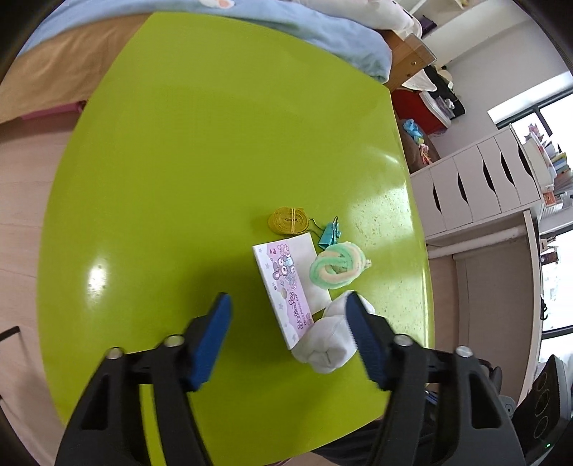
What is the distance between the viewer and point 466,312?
1070 mm

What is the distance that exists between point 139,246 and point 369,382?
236mm

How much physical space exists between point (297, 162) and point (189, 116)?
0.11 m

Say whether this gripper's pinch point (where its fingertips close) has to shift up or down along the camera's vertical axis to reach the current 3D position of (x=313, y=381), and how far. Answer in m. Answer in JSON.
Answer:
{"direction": "down", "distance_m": 0.080}

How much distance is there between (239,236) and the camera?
15.6 cm

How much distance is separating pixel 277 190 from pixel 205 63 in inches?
7.10

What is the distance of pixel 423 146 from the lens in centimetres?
106.5

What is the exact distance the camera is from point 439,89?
3.097ft

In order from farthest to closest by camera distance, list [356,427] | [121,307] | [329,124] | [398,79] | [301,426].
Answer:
1. [398,79]
2. [329,124]
3. [356,427]
4. [301,426]
5. [121,307]

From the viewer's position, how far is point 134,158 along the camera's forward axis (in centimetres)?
12.8

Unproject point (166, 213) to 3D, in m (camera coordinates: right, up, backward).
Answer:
(-0.084, 0.020, -0.134)

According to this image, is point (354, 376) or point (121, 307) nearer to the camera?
point (121, 307)

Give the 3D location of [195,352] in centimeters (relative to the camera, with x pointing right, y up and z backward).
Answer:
(-3.5, -4.0, -6.9)

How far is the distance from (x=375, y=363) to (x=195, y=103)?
0.23 meters

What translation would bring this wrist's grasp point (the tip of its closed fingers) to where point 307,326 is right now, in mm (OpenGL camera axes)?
(12, -19, -5)

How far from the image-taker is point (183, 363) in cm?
6.5

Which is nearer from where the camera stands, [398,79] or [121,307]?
[121,307]

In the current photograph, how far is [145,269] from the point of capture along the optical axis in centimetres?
12.0

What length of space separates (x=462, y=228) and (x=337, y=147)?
85.4cm

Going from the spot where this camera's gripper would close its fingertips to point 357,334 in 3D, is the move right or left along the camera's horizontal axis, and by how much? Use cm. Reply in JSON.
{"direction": "right", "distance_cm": 3.3}

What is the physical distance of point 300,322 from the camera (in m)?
0.13

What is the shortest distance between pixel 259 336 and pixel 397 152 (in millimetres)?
338

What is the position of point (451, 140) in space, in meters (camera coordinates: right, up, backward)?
(1.196, 0.754, -1.170)

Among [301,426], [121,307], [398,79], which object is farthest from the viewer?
[398,79]

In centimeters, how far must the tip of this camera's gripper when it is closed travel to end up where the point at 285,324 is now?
1.6

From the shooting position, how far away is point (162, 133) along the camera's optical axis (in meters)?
0.14

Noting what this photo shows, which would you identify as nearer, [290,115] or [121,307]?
[121,307]
